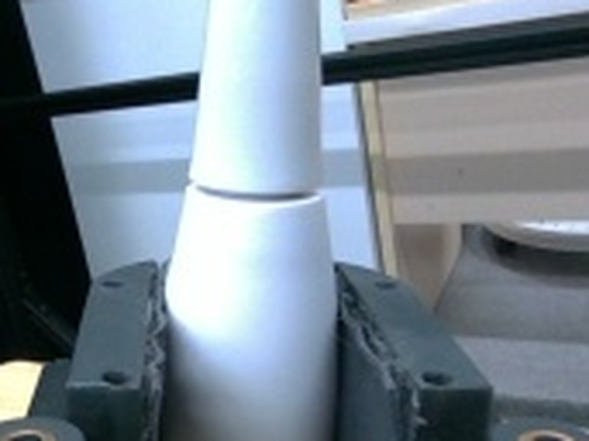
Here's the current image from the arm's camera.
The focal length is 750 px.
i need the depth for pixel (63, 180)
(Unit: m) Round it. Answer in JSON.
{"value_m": 1.4}
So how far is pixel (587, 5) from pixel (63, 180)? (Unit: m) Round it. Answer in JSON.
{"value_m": 0.9}
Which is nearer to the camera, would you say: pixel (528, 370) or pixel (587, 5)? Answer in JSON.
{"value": "pixel (587, 5)"}
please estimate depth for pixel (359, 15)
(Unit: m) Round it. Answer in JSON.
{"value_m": 1.3}
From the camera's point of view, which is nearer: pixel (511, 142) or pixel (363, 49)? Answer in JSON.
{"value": "pixel (363, 49)"}
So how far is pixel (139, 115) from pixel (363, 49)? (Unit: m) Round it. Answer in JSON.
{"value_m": 0.6}
